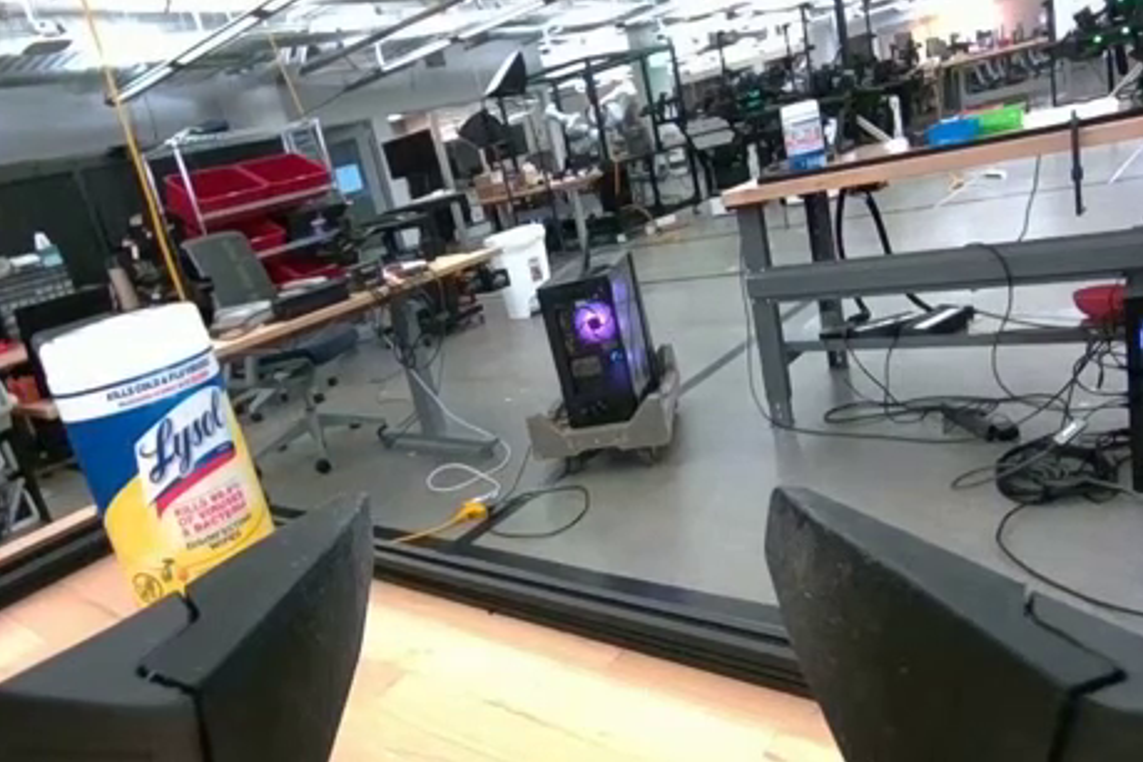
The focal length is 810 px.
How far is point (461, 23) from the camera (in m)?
4.827
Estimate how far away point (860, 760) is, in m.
0.085
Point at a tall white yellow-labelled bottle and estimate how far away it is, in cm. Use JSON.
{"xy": [133, 374], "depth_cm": 50.3}
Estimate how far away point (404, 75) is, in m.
4.886
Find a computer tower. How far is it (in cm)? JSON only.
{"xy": [593, 312], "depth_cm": 250.7}
